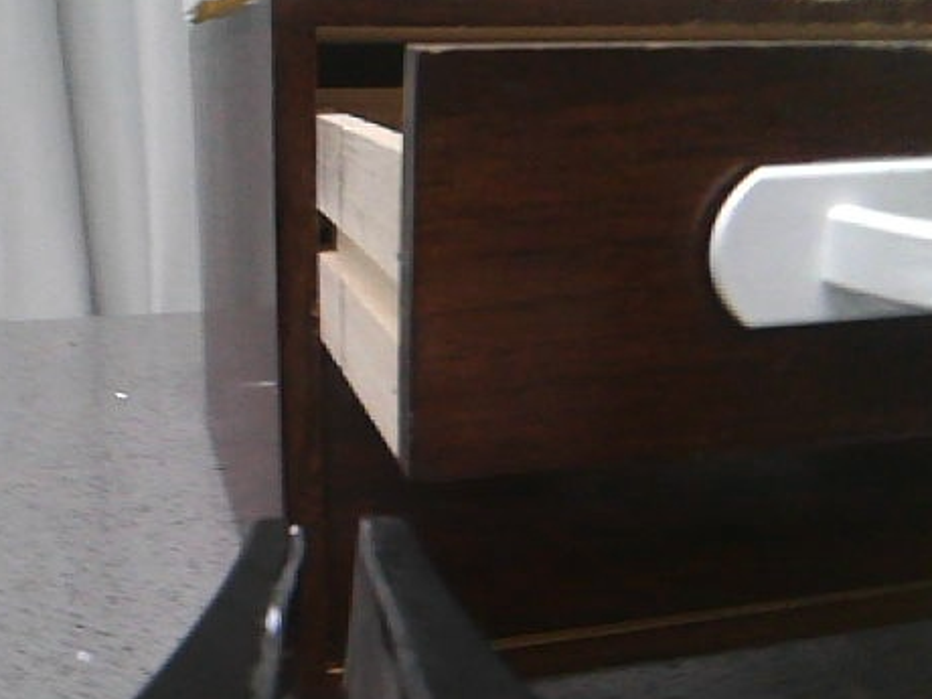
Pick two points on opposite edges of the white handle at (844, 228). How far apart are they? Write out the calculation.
Actual size ≈ 2.9 cm
Opposite edges: (841, 163), (849, 319)
Apparent size = sqrt((849 - 841)^2 + (319 - 163)^2) = 156 px
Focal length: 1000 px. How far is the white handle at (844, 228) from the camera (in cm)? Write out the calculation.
Distance = focal length * actual size / apparent size = 1000 * 2.9 / 156 = 18.6 cm
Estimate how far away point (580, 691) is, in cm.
31.9
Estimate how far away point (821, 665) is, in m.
0.326
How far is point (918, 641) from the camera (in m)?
0.337
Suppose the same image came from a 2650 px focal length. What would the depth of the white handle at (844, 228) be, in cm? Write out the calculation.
Distance = focal length * actual size / apparent size = 2650 * 2.9 / 156 = 49.3 cm
